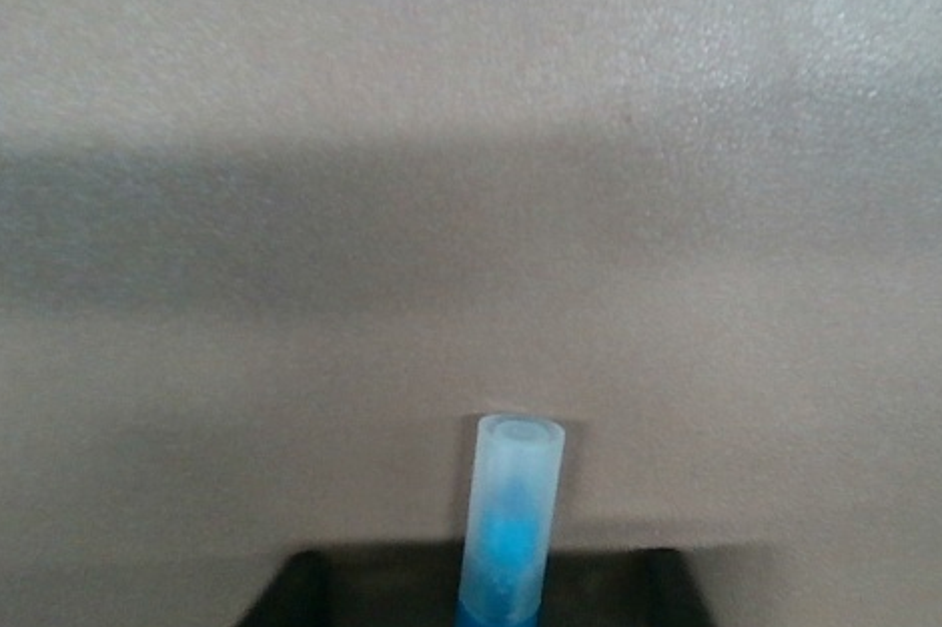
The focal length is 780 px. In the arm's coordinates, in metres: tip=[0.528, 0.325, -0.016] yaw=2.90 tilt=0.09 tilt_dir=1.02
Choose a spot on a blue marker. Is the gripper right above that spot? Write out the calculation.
Blue marker: at (504, 619)
Where the gripper would land: (486, 582)
Error right in the picture ≈ 0.005 m
Error up in the picture ≈ 0.009 m, ignoring height (the point only appears below the landing spot because of the viewpoint)
Picture right, in the arm's axes = (cos(yaw), sin(yaw)) = (cos(2.90), sin(2.90)) = (-0.971, 0.239)
Picture up, in the arm's axes = (-sin(yaw), cos(yaw)) = (-0.239, -0.971)
Move = error right × picture right + error up × picture up = 0.005 × (-0.971, 0.239) + 0.009 × (-0.239, -0.971) = (-0.007, -0.008) m
New position = tip + move = (0.528, 0.325) + (-0.007, -0.008) = (0.521, 0.317) m
Length of the move = √((-0.007)² + (-0.008)²) = 0.011 m
Lined up (within 0.02 m)? 0.011 < 0.02, so yes
